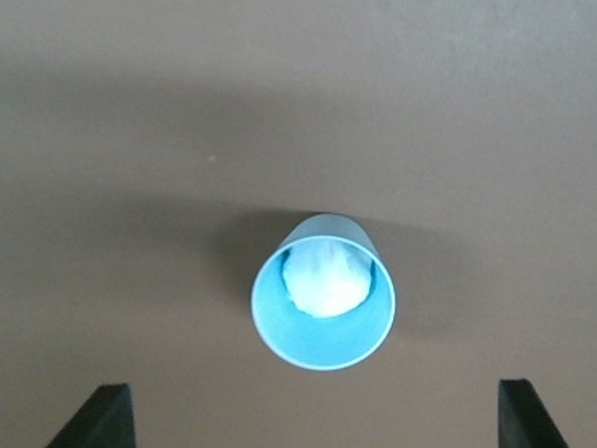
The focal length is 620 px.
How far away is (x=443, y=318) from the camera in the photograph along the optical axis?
417 millimetres

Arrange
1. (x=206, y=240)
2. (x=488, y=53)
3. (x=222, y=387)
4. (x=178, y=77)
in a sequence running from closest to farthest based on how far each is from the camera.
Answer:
1. (x=488, y=53)
2. (x=178, y=77)
3. (x=206, y=240)
4. (x=222, y=387)

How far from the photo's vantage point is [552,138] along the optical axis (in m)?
0.375

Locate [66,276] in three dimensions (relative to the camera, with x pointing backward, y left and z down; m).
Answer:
(-0.433, 0.153, 0.034)

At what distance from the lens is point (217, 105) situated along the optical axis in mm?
390

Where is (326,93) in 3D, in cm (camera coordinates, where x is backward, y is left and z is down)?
(-38.1, -1.8, -8.1)

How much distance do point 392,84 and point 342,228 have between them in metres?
0.094

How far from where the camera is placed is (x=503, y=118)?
37.4 centimetres

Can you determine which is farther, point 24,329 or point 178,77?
point 24,329

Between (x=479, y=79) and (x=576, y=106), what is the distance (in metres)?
0.064

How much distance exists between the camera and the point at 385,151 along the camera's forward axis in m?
0.388

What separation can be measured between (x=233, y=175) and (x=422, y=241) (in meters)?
0.129

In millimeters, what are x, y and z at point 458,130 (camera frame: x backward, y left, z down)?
(-379, -100, -58)

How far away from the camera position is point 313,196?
0.401 metres

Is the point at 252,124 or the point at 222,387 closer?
the point at 252,124

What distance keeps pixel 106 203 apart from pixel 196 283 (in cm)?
7.8

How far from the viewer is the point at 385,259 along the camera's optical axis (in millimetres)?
408

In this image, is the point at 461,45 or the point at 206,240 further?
the point at 206,240

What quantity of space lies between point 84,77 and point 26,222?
104mm

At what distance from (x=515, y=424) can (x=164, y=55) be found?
319 millimetres

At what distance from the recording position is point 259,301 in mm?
360

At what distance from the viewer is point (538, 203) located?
1.271ft

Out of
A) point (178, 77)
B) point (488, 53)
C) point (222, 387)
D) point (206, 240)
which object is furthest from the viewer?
point (222, 387)
